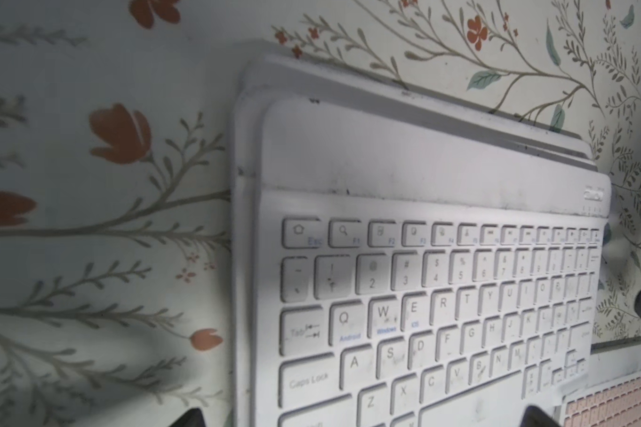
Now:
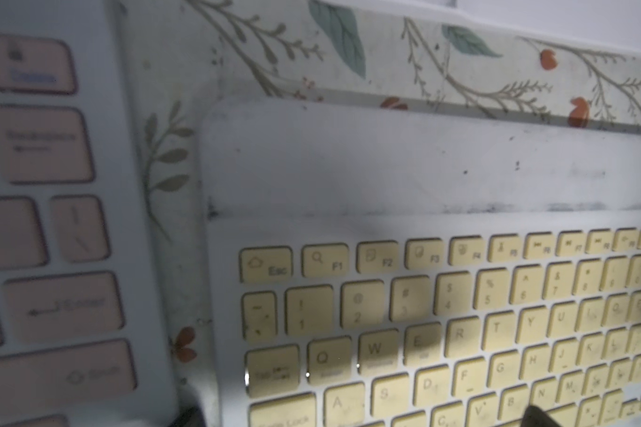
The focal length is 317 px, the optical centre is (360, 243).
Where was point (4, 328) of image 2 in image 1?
out of view
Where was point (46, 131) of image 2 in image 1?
out of view
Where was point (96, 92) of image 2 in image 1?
out of view
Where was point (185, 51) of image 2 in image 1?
out of view
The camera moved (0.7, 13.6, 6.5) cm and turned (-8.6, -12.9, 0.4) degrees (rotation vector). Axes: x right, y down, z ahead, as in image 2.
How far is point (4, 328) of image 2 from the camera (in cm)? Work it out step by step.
Same point in image 1: out of view, so can't triangulate
Depth by eye ≈ 7.4 cm
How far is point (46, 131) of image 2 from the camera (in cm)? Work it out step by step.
Same point in image 1: out of view, so can't triangulate
Depth by eye ≈ 6.8 cm
